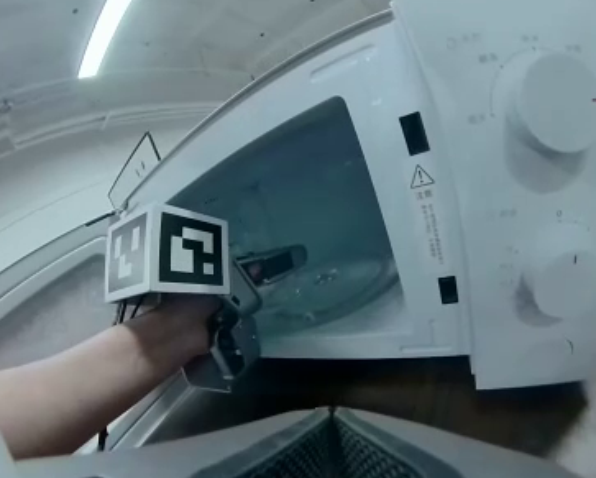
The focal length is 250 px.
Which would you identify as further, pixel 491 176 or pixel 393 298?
pixel 393 298

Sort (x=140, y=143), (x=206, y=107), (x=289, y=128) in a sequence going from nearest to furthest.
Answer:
1. (x=289, y=128)
2. (x=140, y=143)
3. (x=206, y=107)

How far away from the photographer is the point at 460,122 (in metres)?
0.092

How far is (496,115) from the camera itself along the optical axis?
0.268ft

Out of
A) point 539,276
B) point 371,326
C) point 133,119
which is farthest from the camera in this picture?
point 133,119

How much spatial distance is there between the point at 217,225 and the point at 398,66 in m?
0.169

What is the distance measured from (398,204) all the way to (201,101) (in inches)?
187.38

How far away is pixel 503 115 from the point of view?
0.263 ft

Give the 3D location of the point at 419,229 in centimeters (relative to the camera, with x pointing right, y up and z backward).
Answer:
(7.6, 0.8, -14.5)

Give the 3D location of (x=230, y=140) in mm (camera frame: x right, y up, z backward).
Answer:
(-50, 74, -184)

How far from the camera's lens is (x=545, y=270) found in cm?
8.3

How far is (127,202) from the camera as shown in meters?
0.280

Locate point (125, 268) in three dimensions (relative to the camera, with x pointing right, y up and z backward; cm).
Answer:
(-12.7, -1.7, -16.7)

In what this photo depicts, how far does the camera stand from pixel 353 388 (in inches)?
7.73

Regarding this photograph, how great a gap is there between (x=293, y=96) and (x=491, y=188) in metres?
0.125

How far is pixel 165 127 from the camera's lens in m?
3.748

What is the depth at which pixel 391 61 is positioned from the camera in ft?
0.390

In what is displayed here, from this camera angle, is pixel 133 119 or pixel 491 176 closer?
pixel 491 176

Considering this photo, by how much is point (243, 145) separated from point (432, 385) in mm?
240

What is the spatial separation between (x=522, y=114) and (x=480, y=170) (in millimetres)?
30

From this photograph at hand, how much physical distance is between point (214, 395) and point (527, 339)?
32.9 centimetres

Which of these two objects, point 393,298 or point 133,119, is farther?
point 133,119

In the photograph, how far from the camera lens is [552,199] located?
0.077 metres
